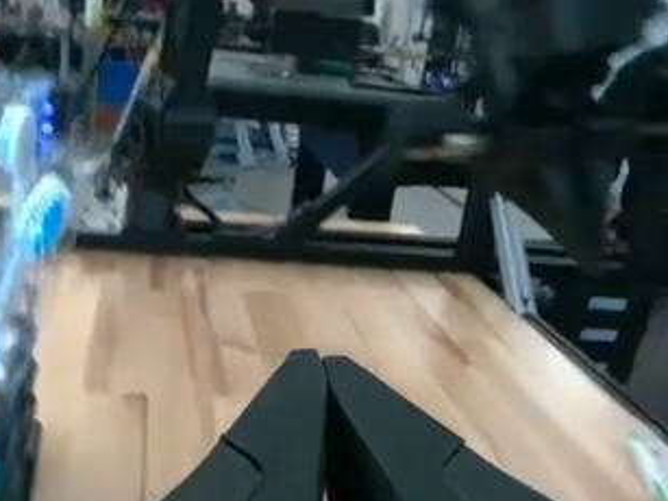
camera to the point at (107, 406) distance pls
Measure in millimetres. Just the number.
329
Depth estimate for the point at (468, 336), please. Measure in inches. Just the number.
18.6
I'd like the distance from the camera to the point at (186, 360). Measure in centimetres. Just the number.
38.0
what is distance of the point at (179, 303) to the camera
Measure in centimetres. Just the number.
44.2
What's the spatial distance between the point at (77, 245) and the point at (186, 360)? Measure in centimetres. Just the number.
16.9
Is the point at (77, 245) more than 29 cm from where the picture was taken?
Yep.
